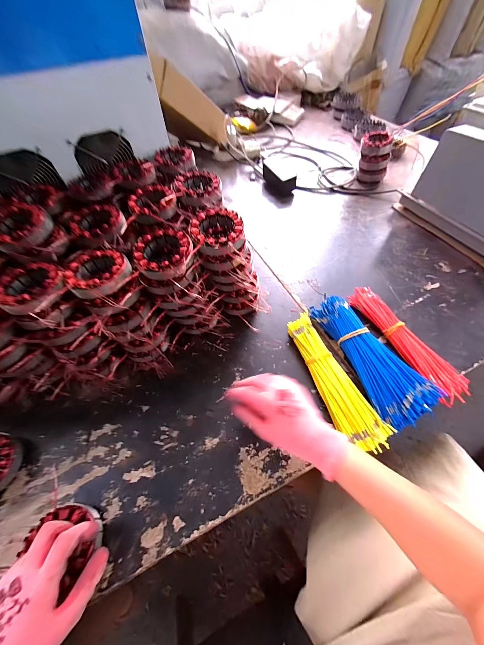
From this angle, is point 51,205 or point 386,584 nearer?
point 386,584

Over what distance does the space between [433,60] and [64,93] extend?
2.146m

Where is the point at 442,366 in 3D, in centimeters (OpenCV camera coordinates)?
(34.0, 7.4, 41.5)

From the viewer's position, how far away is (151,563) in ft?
0.990

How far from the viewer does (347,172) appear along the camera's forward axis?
837 millimetres

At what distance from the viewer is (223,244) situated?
0.364 m

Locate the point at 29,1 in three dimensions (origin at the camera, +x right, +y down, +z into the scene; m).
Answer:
(-0.535, -0.808, 0.615)

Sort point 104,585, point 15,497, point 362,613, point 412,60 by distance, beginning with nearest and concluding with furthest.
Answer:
1. point 104,585
2. point 362,613
3. point 15,497
4. point 412,60

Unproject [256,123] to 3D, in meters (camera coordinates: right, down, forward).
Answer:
(0.064, -0.870, 1.069)

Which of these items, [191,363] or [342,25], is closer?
[191,363]

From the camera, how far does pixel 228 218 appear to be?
0.398 m

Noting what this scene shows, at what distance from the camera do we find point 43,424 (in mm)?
405

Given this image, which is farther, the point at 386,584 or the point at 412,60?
the point at 412,60

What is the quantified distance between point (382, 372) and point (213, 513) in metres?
0.329

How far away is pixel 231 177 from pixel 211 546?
4.032ft

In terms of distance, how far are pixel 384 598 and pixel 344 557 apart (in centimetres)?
5.8

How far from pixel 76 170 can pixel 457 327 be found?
83.8 cm

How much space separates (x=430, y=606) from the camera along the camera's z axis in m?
0.295

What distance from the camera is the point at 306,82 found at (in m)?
1.138

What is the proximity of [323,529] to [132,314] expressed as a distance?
0.461 meters

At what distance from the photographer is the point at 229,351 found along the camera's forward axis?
0.473 meters

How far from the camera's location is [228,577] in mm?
695

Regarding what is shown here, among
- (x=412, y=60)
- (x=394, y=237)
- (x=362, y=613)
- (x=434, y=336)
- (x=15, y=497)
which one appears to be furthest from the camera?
(x=412, y=60)
